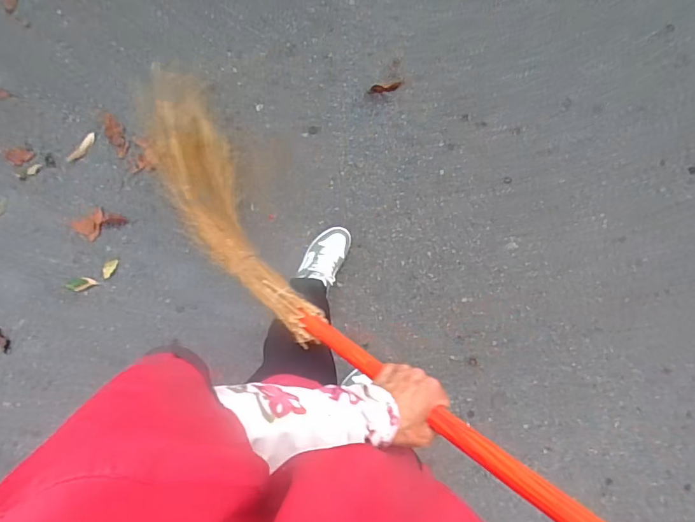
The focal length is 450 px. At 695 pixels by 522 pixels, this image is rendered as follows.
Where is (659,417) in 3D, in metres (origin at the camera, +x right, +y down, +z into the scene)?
(0.803, 0.404, 1.169)

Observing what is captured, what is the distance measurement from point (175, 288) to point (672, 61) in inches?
55.95

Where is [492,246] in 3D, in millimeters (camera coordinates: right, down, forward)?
(378, -37, 1182)

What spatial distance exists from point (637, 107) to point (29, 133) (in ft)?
5.208

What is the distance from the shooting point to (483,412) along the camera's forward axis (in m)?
1.167

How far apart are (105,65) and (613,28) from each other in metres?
1.320

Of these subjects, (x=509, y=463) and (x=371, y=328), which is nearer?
(x=509, y=463)

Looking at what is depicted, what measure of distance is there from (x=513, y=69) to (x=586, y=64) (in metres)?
0.197

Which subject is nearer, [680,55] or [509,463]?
[509,463]

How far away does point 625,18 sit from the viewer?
1.188 metres

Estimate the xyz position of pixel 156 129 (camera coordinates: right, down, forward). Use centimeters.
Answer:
(-48.0, -33.0, 113.9)

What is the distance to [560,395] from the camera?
3.849 ft

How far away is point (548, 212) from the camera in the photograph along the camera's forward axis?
118.4 cm

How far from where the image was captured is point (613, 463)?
3.819ft

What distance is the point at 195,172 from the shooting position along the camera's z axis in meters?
1.031

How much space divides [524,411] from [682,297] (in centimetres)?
51.1

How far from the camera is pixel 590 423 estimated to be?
117.1cm

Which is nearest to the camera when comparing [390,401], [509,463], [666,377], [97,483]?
[97,483]

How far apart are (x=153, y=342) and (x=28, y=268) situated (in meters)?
0.372

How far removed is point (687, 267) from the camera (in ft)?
3.901

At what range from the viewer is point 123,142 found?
1187 millimetres

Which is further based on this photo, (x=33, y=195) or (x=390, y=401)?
(x=33, y=195)

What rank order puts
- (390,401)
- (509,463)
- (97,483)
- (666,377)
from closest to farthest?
(97,483), (509,463), (390,401), (666,377)
